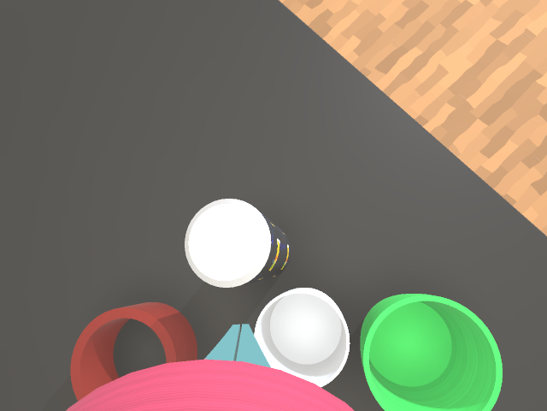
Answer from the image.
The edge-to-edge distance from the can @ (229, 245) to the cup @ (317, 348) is 1.6 centimetres.
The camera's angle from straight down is 13 deg.
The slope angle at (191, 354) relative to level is 90 deg.
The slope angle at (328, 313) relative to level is 0 deg.
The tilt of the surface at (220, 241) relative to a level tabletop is 0 deg.
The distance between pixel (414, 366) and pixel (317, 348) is 8.2 centimetres.
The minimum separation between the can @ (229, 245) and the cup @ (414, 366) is 7.7 centimetres.
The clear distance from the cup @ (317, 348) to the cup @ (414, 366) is 0.9 centimetres.
